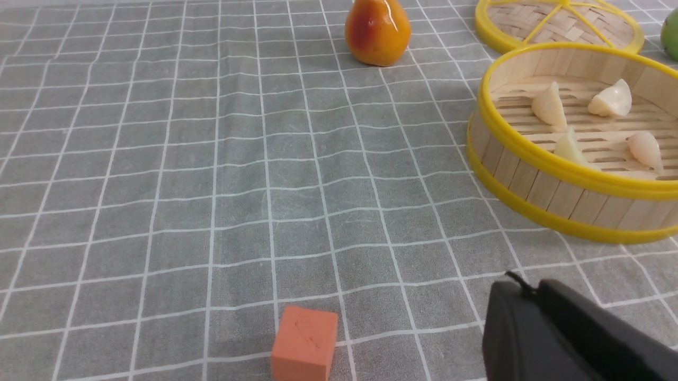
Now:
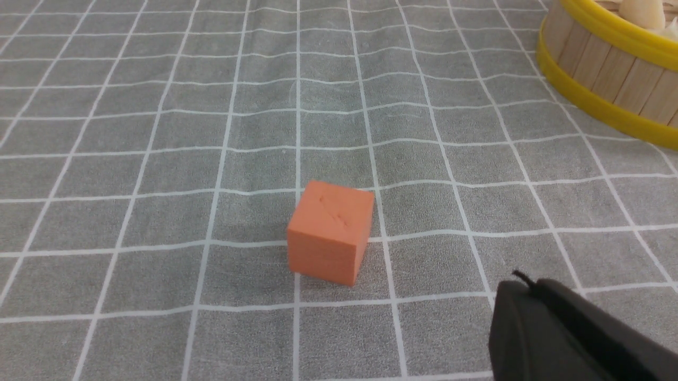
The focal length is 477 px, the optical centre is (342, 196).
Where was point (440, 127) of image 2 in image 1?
[389, 229]
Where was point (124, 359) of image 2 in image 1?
out of view
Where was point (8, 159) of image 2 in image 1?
[24, 291]
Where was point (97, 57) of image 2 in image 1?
[88, 176]
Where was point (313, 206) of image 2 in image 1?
[290, 332]
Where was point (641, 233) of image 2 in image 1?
hidden
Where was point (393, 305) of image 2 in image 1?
out of view
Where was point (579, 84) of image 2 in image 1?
[498, 183]
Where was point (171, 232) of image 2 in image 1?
[173, 352]
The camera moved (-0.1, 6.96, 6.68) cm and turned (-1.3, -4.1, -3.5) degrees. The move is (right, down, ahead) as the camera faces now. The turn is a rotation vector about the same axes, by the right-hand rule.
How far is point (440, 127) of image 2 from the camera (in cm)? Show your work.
Match in image 1: (389, 229)
Lens distortion: small
Corrected for the turn = (389, 229) rotated by (1.3, 4.1, 3.5) degrees = (422, 222)
Parallax in y = 222 - 127 = 95 px
Pixels from centre = 222 - 196 = 26 px
Depth = (focal length × move down - pixels from centre × move ahead) / parallax = (477 × 6.96 - 26 × 6.68) / 95 = (3319.92 - 173.68) / 95 = 3146.24 / 95 = 33.1 cm
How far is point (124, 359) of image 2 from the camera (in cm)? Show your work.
Match in image 1: out of view, so can't triangulate
Depth ≈ 20.8 cm
